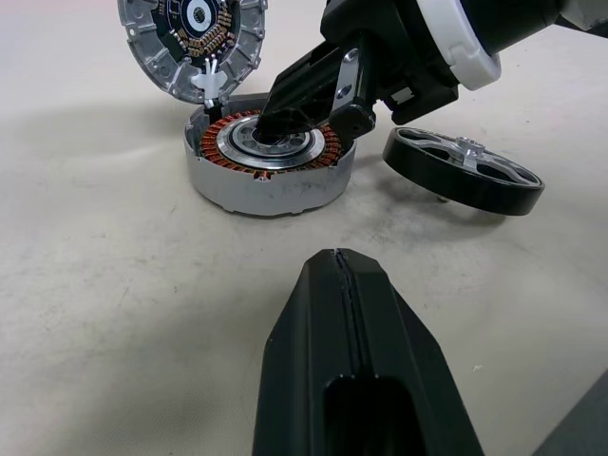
is the spoked rotor located at (463, 173) further away than 23 centimetres from cam
(Y/N) N.
Need depth of the point at (584, 246) from the camera. Approximately 19.0 centimetres.
how far away is the point at (18, 307) from the camera in this shot Approximately 14.2 centimetres.
Which is the closer of the two, the point at (580, 274) or the lid located at (195, 39)? The point at (580, 274).
